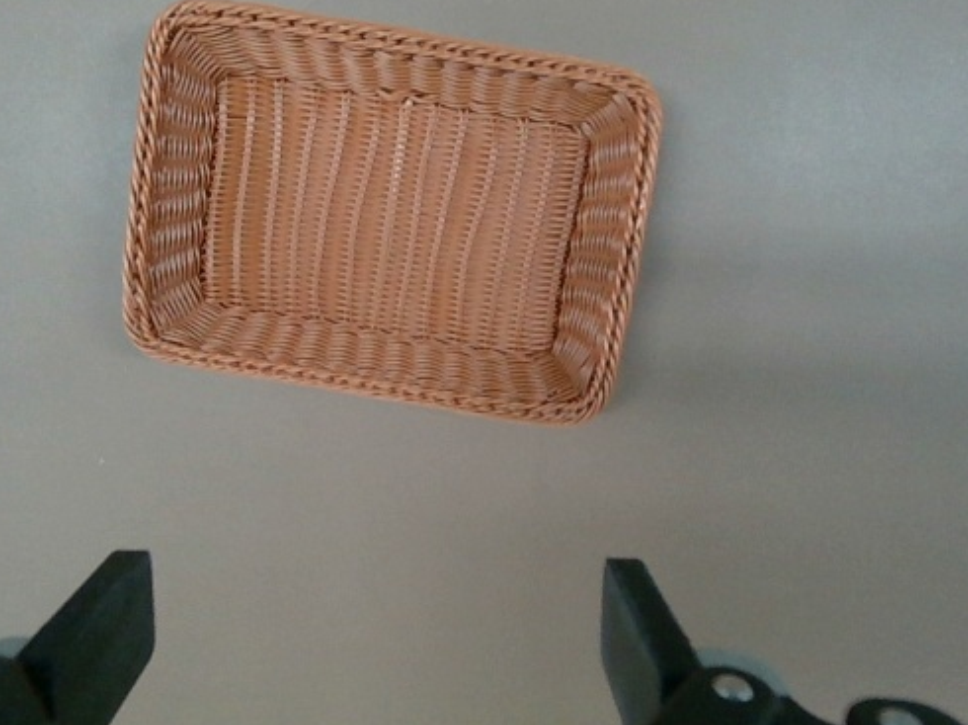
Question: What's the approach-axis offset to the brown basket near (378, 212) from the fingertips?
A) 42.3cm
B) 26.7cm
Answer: A)

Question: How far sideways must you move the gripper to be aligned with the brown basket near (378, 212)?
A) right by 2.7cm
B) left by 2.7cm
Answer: B)

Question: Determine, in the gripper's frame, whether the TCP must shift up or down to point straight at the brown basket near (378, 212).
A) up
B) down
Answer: A)

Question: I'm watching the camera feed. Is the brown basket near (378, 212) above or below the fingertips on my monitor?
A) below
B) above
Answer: B)

